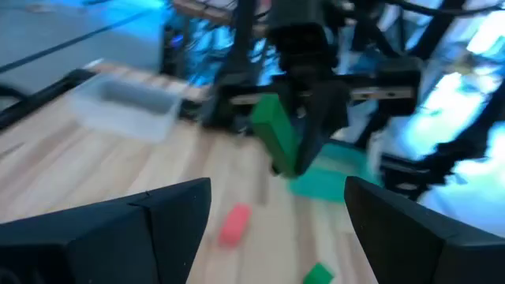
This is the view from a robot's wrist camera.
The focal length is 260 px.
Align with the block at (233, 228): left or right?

left

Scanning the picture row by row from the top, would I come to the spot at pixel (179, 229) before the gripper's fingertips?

no

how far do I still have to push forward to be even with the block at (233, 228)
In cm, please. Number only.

22.7

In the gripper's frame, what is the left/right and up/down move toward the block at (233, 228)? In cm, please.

left by 4.3, down by 19.9

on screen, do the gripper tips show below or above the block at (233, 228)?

above

